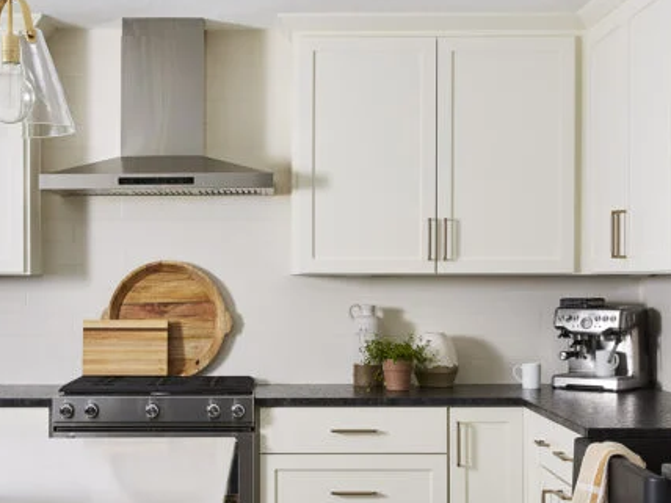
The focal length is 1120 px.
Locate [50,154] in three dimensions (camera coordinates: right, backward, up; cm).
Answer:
(-118, -461, 40)

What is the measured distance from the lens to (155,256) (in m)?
4.67

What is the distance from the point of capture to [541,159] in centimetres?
440

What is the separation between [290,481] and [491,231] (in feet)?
4.05

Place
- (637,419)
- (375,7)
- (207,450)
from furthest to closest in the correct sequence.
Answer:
(375,7) → (637,419) → (207,450)

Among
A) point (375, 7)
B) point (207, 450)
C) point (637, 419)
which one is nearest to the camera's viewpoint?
point (207, 450)

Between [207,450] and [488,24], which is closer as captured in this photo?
[207,450]

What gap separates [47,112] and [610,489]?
166 centimetres

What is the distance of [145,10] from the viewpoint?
4.35 metres

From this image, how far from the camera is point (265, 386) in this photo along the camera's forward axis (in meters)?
4.59

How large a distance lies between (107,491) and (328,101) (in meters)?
2.42

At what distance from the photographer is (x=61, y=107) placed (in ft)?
7.62

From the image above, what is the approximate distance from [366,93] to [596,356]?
1.36 m

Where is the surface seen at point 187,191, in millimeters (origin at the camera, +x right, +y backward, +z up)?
(-589, -4446, 237)

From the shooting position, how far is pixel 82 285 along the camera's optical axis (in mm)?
4652

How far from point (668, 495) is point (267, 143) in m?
2.53

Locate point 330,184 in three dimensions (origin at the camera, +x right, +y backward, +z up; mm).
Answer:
(-22, -4378, 261)

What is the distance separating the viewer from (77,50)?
462 cm

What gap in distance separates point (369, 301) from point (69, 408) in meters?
1.36

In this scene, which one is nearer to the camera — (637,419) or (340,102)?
(637,419)

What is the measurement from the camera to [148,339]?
4.56m

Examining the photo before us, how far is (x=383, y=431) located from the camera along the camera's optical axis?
4163mm

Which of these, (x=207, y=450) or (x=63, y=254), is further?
(x=63, y=254)
